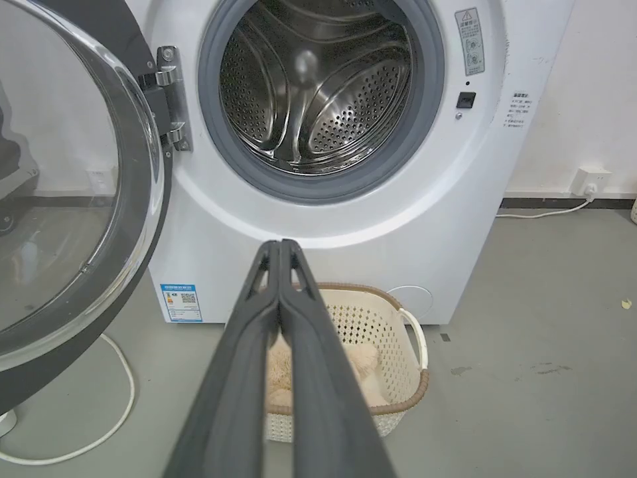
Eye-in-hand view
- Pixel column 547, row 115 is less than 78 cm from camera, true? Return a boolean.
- false
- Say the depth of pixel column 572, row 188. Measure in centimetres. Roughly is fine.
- approx. 117 cm
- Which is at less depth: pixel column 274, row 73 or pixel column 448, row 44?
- pixel column 448, row 44
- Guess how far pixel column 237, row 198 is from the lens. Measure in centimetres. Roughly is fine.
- approx. 53 cm
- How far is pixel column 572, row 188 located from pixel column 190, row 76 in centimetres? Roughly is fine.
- approx. 129 cm
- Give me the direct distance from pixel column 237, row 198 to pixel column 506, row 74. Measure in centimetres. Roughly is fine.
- approx. 42 cm
